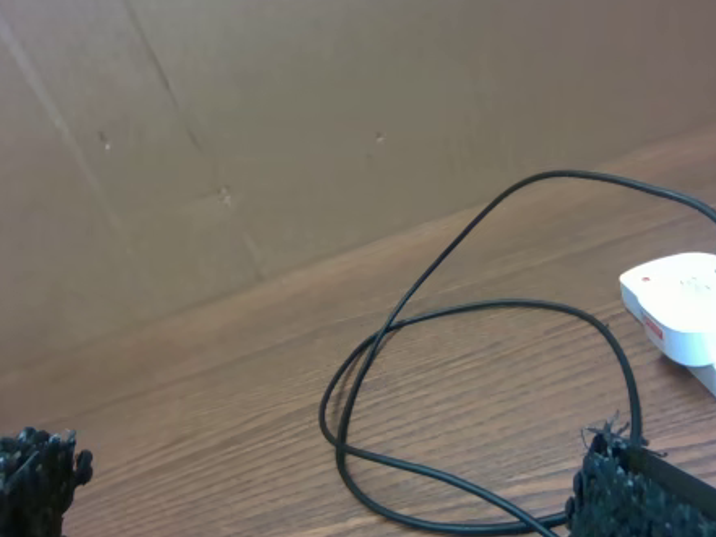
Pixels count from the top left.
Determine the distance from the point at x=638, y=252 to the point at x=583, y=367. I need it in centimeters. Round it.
approx 14 centimeters
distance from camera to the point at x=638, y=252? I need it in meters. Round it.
About 0.43 meters.
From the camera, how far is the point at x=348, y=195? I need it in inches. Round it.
Roughly 24 inches.
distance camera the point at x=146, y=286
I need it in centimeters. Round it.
Estimated at 68 centimeters.
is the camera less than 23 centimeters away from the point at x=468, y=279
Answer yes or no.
No.
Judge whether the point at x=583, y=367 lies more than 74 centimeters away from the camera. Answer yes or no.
No.
